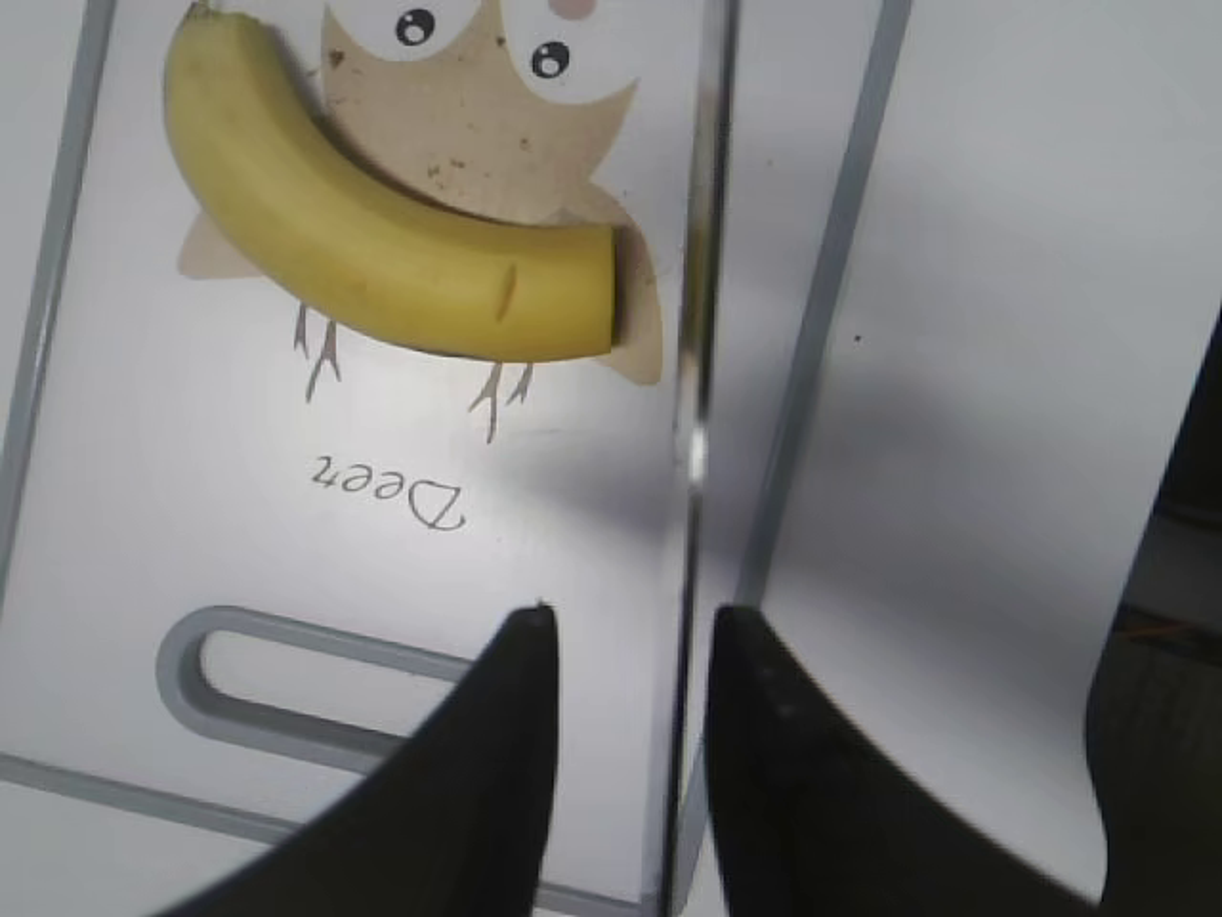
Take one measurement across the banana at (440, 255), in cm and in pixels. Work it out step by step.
Actual span ≈ 12.6 cm
Edge pixels: (164, 93), (604, 351)
Apparent span = √((604 − 164)² + (351 − 93)²) = 510 px
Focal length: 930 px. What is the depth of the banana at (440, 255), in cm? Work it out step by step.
Distance from the camera = focal length × actual span ÷ apparent span = 930 × 12.6 ÷ 510 = 23.0 cm
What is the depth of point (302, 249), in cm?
23.6
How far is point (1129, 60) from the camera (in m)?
0.265
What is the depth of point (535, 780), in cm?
9.8
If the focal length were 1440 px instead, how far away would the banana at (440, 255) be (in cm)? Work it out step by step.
Distance from the camera = focal length × actual span ÷ apparent span = 1440 × 12.6 ÷ 510 = 35.6 cm
